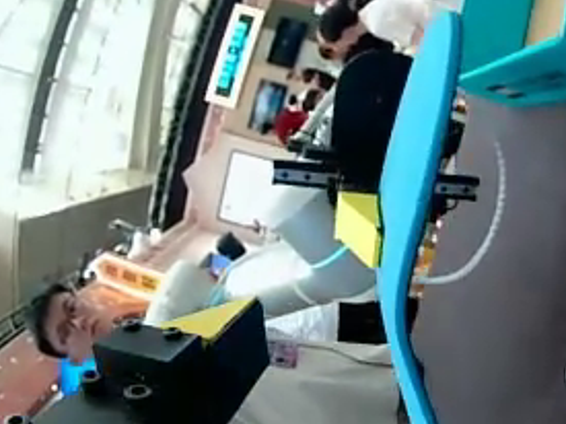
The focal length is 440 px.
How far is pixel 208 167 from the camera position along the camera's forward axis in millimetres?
7378

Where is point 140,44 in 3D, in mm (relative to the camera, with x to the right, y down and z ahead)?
(-2531, -2610, 6637)

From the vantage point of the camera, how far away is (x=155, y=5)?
629.8 centimetres

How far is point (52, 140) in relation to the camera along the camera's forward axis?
5.80m

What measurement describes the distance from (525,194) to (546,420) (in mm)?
343

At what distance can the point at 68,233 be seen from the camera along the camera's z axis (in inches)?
230.47

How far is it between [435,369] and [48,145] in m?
6.38

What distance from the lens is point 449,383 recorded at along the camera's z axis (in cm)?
72.2

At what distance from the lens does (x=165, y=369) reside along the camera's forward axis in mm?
77

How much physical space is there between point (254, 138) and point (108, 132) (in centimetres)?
256.4

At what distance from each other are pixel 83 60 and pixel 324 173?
6.82 m

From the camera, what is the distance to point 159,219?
7.76m

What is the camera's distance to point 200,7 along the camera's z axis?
7.02 m

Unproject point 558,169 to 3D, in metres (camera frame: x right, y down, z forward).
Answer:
(0.370, -0.051, 0.499)

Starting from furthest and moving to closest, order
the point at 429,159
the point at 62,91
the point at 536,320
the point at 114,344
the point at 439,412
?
1. the point at 62,91
2. the point at 439,412
3. the point at 536,320
4. the point at 429,159
5. the point at 114,344

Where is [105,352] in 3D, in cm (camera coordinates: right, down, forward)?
(-3.9, 2.9, 8.2)

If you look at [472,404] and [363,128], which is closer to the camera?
[363,128]

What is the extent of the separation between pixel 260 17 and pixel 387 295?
300.46 inches

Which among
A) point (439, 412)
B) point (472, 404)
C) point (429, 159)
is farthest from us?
point (439, 412)

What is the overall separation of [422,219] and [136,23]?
24.070ft

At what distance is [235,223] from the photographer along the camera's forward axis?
7.12m

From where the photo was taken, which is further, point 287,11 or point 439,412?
point 287,11

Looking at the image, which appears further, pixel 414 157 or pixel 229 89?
pixel 229 89
